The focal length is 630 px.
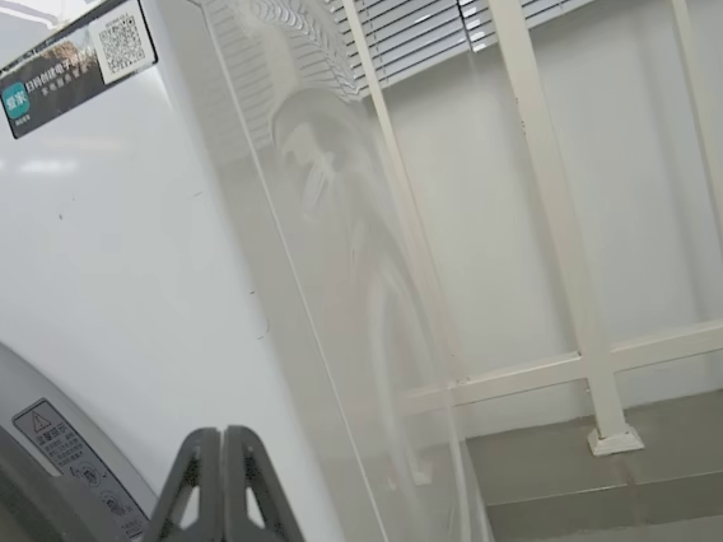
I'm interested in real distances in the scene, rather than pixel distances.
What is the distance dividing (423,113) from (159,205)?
0.89 metres

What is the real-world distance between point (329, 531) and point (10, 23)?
0.21 meters

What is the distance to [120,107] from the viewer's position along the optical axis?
0.682 feet

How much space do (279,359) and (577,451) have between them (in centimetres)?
101.4

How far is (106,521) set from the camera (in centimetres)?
20.1

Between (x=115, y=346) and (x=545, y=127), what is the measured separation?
89.3cm

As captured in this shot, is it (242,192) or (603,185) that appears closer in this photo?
(242,192)

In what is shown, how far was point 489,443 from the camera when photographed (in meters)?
1.22

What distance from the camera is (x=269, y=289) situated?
22.2cm

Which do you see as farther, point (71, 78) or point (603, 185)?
point (603, 185)

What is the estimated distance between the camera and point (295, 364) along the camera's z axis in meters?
0.22

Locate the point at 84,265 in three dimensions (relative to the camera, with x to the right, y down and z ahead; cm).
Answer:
(-10.1, -0.3, 21.8)

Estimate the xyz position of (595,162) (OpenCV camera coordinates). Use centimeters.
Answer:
(33.4, -15.5, 105.4)

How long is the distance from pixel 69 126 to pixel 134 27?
1.62 inches

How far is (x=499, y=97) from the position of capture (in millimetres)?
1036

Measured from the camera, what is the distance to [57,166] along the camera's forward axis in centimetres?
21.4

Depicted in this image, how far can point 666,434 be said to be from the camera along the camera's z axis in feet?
3.57

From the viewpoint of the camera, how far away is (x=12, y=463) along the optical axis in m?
0.19

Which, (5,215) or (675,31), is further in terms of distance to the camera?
(675,31)

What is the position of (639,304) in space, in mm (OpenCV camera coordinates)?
(415, 58, 1084)

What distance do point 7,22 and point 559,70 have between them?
938 millimetres
